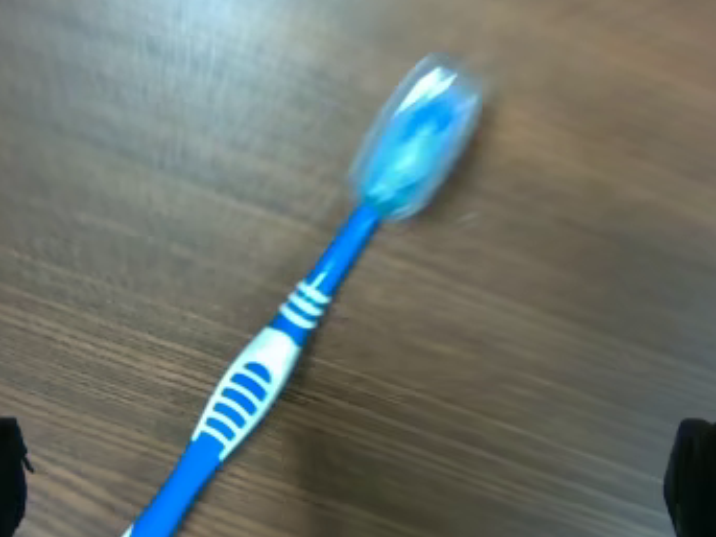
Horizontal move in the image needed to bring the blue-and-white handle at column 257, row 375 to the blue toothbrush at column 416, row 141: right.
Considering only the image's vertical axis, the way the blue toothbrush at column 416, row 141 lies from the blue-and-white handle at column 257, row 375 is up.
